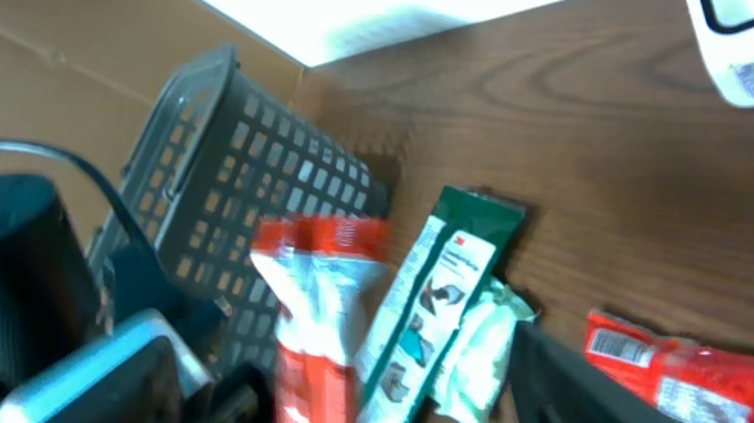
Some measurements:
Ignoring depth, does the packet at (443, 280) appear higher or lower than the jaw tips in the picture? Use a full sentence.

In the picture, the packet at (443, 280) appears higher than the jaw tips.

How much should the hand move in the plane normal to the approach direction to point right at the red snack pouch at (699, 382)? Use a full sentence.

Relative to where the gripper currently aims, the red snack pouch at (699, 382) lies 0.224 m right and 0.161 m down.

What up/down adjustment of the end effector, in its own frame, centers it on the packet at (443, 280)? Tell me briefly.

Go 0.212 m down.

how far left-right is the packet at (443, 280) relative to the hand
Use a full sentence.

Laterally, the packet at (443, 280) lies away from the gripper tips by 0.107 m right.

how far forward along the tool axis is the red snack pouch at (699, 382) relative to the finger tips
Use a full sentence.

Along where the gripper points, the separation between its tips and the red snack pouch at (699, 382) is 0.153 m.

